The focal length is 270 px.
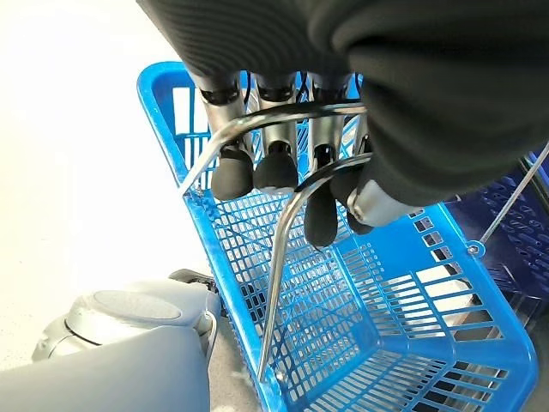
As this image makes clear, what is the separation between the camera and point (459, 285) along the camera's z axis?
0.36 meters

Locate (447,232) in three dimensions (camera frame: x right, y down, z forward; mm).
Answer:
(204, 13, 330)

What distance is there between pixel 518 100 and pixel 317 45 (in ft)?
0.14

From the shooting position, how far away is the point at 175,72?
10.98 inches

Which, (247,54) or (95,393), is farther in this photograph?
(95,393)

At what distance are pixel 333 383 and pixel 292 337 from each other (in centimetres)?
8.4

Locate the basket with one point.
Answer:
(403,326)

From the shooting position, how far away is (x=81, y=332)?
19.4 cm

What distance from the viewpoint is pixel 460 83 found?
46 millimetres

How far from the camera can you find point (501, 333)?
310 mm

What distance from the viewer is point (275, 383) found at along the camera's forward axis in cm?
20.8

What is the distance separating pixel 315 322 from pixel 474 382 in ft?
0.67

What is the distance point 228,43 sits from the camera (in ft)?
0.24

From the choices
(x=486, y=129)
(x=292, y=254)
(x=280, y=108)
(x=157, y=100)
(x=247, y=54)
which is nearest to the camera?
(x=486, y=129)

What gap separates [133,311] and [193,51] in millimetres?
204

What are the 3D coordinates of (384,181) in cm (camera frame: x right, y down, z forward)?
(3.0, -1.2, 7.8)

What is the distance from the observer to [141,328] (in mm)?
206

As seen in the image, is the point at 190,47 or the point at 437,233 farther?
the point at 437,233
